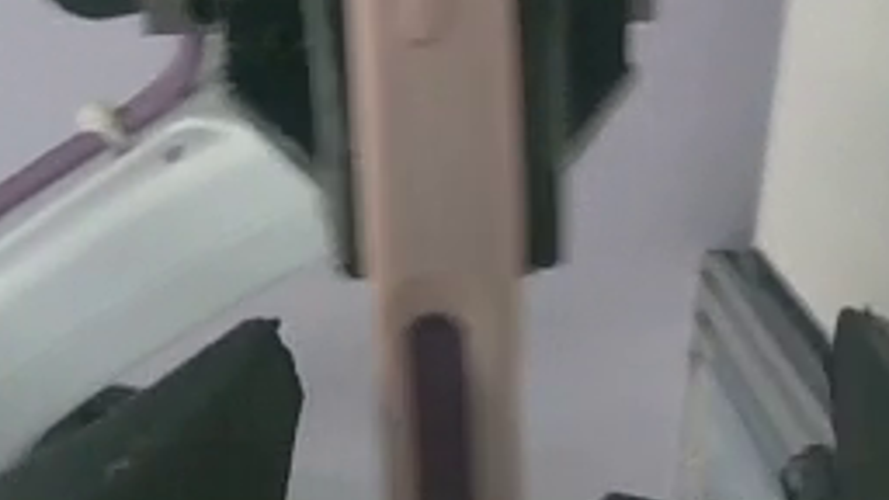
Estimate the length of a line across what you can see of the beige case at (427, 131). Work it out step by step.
True size ≈ 1.3 cm
Endpoints: (353, 134), (520, 128)
Apparent size = √((520 - 353)² + (134 - 128)²) = 167 px
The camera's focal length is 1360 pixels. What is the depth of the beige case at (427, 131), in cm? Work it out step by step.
Depth = focal length · true size / apparent size = 1360 · 1.3 / 167 = 10.6 cm
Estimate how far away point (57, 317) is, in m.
0.35
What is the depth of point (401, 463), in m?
0.11
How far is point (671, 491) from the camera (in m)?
0.95
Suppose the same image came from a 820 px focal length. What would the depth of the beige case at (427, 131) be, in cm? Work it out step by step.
Depth = focal length · true size / apparent size = 820 · 1.3 / 167 = 6.4 cm
